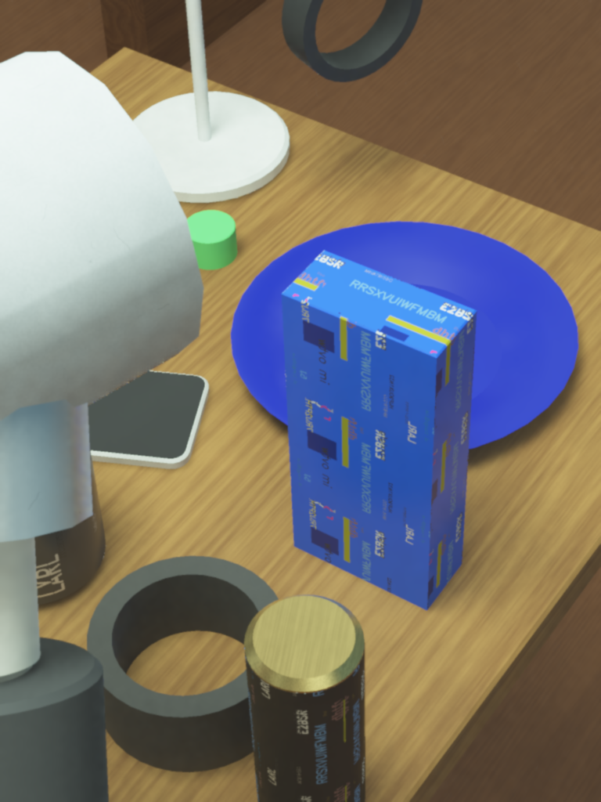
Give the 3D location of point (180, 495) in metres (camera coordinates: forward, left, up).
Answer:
(0.980, 0.070, -0.055)

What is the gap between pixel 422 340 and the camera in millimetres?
788

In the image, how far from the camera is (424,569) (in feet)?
2.924

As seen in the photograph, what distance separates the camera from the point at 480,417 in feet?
3.287

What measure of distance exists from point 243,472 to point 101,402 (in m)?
0.102

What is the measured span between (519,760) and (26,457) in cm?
147.9

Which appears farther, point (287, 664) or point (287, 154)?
point (287, 154)

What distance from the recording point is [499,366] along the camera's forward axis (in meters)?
1.042

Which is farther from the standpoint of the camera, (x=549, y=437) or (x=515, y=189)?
(x=515, y=189)

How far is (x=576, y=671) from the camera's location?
1.951 meters

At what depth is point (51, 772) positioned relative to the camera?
490mm

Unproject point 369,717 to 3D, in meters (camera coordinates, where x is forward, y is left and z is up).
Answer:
(0.867, -0.036, -0.163)

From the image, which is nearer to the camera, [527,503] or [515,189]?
[527,503]

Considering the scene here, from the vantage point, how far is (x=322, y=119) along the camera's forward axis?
2735 millimetres

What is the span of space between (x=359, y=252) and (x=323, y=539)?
0.830ft

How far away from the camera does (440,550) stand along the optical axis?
0.895 meters

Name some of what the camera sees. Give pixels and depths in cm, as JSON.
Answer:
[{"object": "can", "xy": [307, 701], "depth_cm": 72.7}]

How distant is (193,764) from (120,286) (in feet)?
1.394
